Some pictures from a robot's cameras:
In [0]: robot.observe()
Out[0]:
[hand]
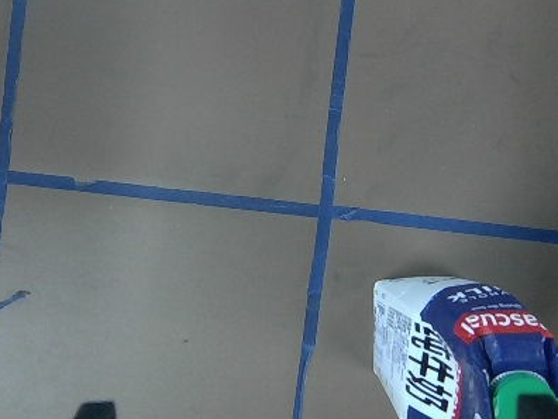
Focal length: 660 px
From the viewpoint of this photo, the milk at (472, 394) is 32.8 cm away.
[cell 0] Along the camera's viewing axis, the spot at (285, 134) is 48.9 cm out.
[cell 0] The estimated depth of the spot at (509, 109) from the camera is 49.1 cm.
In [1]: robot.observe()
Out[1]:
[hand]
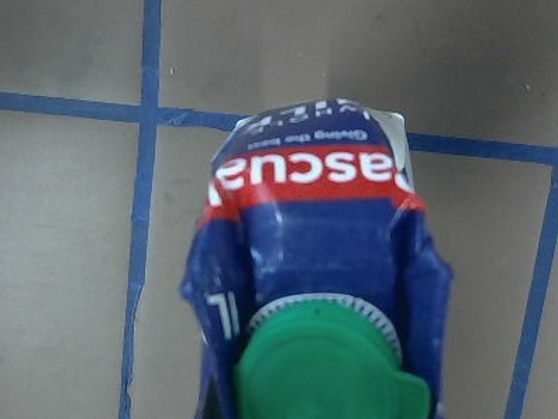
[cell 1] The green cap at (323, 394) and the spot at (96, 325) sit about 31.1 cm from each other.
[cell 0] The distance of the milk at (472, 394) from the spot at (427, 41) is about 26.7 cm.
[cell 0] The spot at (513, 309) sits 34.7 cm from the camera.
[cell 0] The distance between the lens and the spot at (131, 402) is 50.6 cm.
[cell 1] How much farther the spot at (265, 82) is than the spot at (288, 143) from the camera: 22.4 cm.
